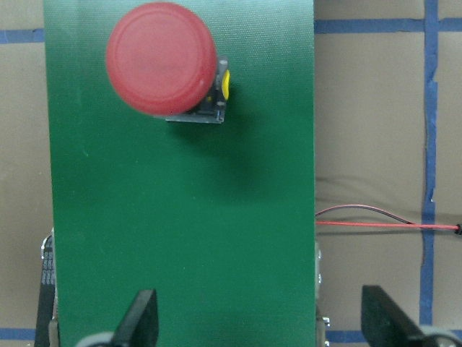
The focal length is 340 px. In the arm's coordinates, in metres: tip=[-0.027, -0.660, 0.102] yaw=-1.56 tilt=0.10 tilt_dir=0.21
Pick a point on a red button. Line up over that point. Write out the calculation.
Red button: at (161, 53)
Where the gripper would land: (254, 275)
Gap right in the picture ≈ -0.033 m
Gap up in the picture ≈ 0.099 m
Picture right, in the arm's axes = (cos(yaw), sin(yaw)) = (cos(-1.56), sin(-1.56)) = (0.011, -1.000)
Picture up, in the arm's axes = (-sin(yaw), cos(yaw)) = (1.000, 0.011)
Move = gap right · picture right + gap up · picture up = -0.033 · (0.011, -1.000) + 0.099 · (1.000, 0.011) = (0.099, 0.034) m
New position = tip + move = (-0.027, -0.660) + (0.099, 0.034) = (0.072, -0.626) m
Distance to move = √(0.099² + 0.034²) = 0.105 m
Lined up to begin with (within 0.02 m)? 0.105 ≥ 0.02, so no
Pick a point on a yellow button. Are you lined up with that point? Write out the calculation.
Yellow button: at (225, 83)
Where the gripper would land: (254, 275)
Gap right in the picture ≈ -0.014 m
Gap up in the picture ≈ 0.101 m
Picture right, in the arm's axes = (cos(yaw), sin(yaw)) = (cos(-1.56), sin(-1.56)) = (0.011, -1.000)
Picture up, in the arm's axes = (-sin(yaw), cos(yaw)) = (1.000, 0.011)
Move = gap right · picture right + gap up · picture up = -0.014 · (0.011, -1.000) + 0.101 · (1.000, 0.011) = (0.101, 0.015) m
New position = tip + move = (-0.027, -0.660) + (0.101, 0.015) = (0.074, -0.645) m
Distance to move = √(0.101² + 0.015²) = 0.102 m
Lined up (within 0.02 m)? 0.102 ≥ 0.02, so no
